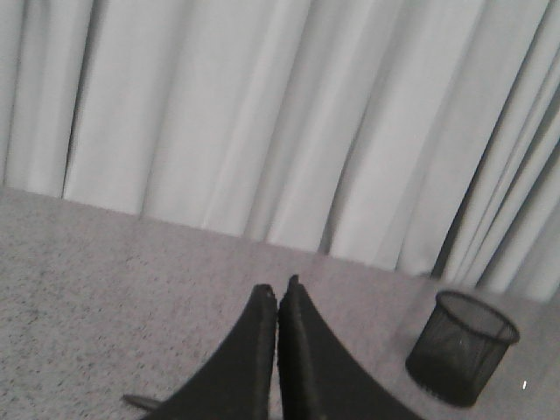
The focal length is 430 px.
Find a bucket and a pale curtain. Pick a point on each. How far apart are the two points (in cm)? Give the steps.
Bucket: pixel (461, 347), depth ≈ 45.2 cm
Pale curtain: pixel (263, 122), depth ≈ 59.8 cm
Gap in the image plane ≈ 33.3 cm
Depth gap = 59.8 - 45.2 = 14.6 cm
Distance = sqrt(gap in the image plane^2 + depth gap^2) = sqrt(33.3^2 + 14.6^2) = 36.4 cm
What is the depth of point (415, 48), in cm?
62.4
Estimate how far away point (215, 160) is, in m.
0.624
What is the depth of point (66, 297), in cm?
42.0
